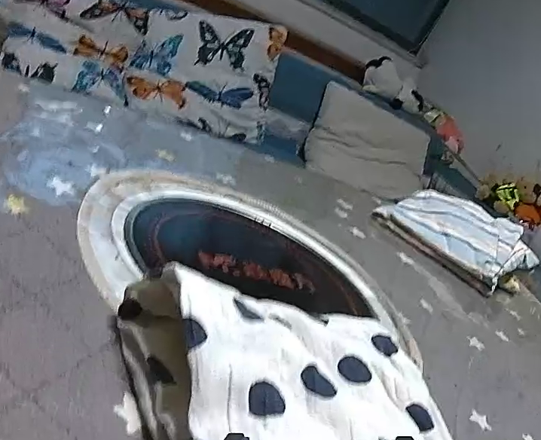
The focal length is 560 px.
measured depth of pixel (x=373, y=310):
0.523 meters
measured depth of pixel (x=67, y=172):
0.469 meters
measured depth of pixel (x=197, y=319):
0.267 meters
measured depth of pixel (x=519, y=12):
2.760 meters
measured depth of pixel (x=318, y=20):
2.893 meters
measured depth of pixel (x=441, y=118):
2.814 meters
